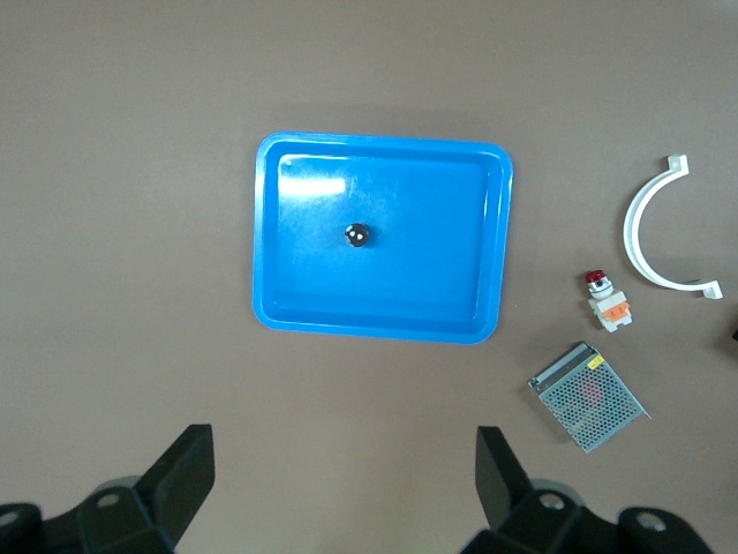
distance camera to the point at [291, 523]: 685 millimetres
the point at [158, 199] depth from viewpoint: 626 millimetres
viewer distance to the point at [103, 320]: 653 millimetres
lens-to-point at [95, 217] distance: 633 millimetres
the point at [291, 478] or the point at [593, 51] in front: the point at [593, 51]
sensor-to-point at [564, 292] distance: 621 millimetres
